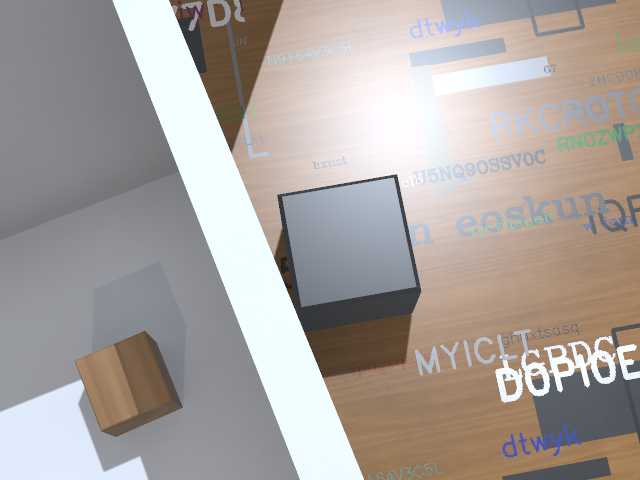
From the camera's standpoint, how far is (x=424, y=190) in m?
0.397

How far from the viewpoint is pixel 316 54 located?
412mm

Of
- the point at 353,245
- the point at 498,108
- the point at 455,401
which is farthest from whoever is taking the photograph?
the point at 498,108

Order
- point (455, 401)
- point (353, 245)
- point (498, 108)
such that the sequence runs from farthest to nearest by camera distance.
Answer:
1. point (498, 108)
2. point (455, 401)
3. point (353, 245)

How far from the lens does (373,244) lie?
0.348 metres

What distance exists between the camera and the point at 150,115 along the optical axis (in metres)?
0.340

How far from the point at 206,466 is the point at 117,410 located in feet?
0.136

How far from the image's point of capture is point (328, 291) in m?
0.344

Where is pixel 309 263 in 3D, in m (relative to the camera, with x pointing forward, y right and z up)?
(0.347, -0.004, -0.008)

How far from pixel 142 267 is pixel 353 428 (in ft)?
0.322

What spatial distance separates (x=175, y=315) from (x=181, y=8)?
12.6 centimetres

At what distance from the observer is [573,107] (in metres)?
0.405

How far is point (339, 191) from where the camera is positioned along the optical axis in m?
0.353

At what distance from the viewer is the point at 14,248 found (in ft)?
1.277

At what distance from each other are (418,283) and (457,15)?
0.128m

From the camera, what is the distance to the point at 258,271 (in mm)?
215

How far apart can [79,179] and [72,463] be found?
101 mm

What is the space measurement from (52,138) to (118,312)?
0.081m

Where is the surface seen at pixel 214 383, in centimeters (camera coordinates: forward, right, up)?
(37.6, -3.8, -5.2)

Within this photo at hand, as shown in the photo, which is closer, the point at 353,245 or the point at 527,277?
the point at 353,245

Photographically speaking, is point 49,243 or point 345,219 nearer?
point 345,219

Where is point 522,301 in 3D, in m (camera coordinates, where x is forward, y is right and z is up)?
(0.385, 0.075, -0.023)
